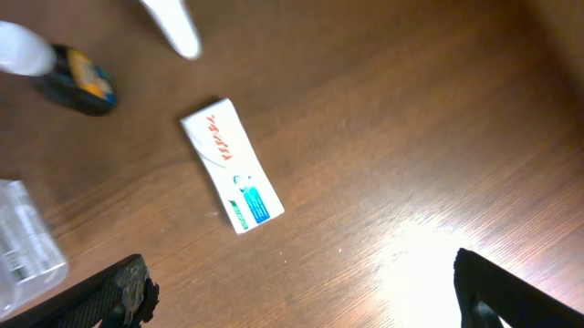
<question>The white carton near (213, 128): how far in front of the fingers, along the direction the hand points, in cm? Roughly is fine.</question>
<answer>Roughly 20 cm.</answer>
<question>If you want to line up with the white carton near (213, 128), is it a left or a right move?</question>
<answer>Pretty sure it's left.</answer>
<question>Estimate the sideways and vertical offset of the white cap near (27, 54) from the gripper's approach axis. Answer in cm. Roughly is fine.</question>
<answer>It's 18 cm to the left and 6 cm up.</answer>
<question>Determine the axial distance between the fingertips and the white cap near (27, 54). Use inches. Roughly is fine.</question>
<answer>I'd say 5 in.</answer>
